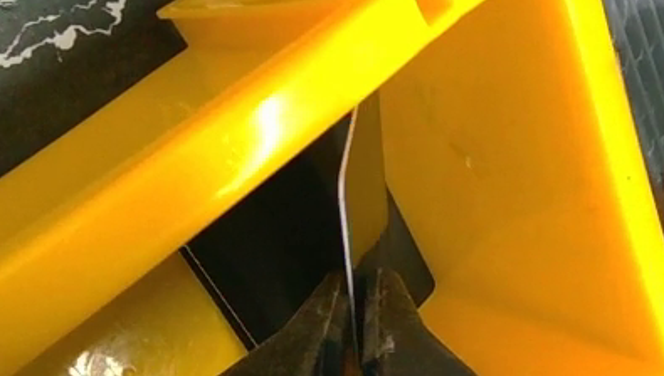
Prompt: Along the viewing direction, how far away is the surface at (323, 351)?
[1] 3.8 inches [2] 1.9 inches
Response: [1]

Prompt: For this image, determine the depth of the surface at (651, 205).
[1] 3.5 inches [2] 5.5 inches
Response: [2]

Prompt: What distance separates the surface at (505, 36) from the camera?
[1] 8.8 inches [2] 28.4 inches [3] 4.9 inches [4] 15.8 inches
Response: [3]

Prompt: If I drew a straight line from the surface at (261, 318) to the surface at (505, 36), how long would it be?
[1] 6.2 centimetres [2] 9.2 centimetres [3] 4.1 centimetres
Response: [2]

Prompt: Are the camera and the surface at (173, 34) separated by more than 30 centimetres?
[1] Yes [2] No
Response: [2]

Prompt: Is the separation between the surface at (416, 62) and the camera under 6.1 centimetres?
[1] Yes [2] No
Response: [2]

